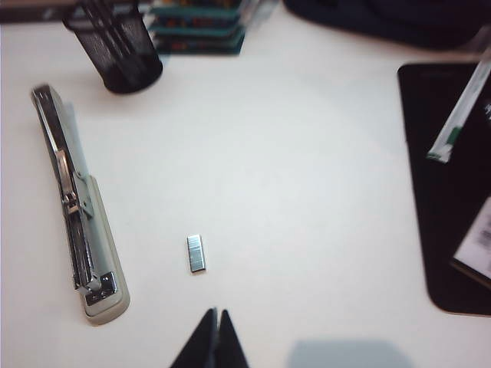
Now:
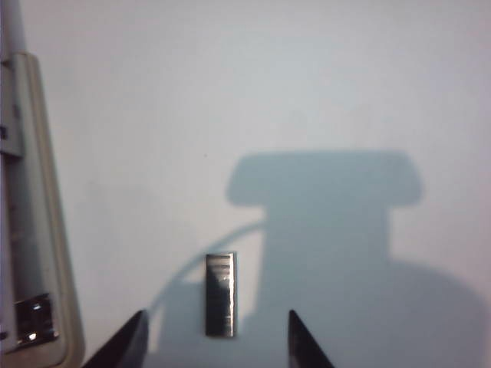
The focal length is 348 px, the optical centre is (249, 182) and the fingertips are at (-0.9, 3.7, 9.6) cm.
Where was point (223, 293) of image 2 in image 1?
[197, 251]
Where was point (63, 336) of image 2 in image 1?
[120, 290]
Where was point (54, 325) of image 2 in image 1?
[115, 285]
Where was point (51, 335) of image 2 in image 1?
[114, 290]
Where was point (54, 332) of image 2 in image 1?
[115, 288]
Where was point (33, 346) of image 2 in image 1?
[104, 298]
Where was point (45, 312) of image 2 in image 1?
[110, 280]
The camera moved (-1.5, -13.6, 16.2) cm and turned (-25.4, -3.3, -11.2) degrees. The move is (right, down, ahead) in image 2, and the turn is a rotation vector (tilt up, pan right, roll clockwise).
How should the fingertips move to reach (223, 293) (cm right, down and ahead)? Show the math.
Match in image 1: (197, 251)
Lens distortion: small
Without the rotation = (197, 251) rotated by (25.4, 3.3, 11.2) degrees = (220, 85)
Shift in y = 85 - 293 = -208 px
Pixels from centre = 85 - 182 = -97 px
Depth = (focal length * move down - pixels from centre * move ahead) / shift = (348 * (-13.6) - (-97) * 16.2) / (-208) = (-4732.8 - (-1571.4)) / (-208) = -3161.4 / (-208) = 15.2 cm
Right of the camera = (x - centre x) * depth / focal length = (223 - 249) * 15.2 / 348 = -1.1 cm
Down from the camera = (y - centre y) * depth / focal length = (293 - 182) * 15.2 / 348 = 4.8 cm
From the fingertips = (right, down, depth) - fingertips = (-1.1, 4.8, 15.2) - (-0.9, 3.7, 9.6) = (-0.2, 1.1, 5.6) cm
Between the fingers? no
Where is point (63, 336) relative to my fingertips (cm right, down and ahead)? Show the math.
Match in image 1: (120, 290)
Lens distortion: small
Without the rotation = (120, 290) rotated by (25.4, 3.3, 11.2) degrees = (142, 108)
Shift in y = 108 - 336 = -228 px
Pixels from centre = 108 - 182 = -74 px
Depth = (focal length * move down - pixels from centre * move ahead) / shift = (348 * (-13.6) - (-74) * 16.2) / (-228) = (-4732.8 - (-1198.8)) / (-228) = -3534 / (-228) = 15.5 cm
Right of the camera = (x - centre x) * depth / focal length = (63 - 249) * 15.5 / 348 = -8.3 cm
Down from the camera = (y - centre y) * depth / focal length = (336 - 182) * 15.5 / 348 = 6.9 cm
From the fingertips = (right, down, depth) - fingertips = (-8.3, 6.9, 15.5) - (-0.9, 3.7, 9.6) = (-7.4, 3.2, 5.9) cm
Between the fingers? no
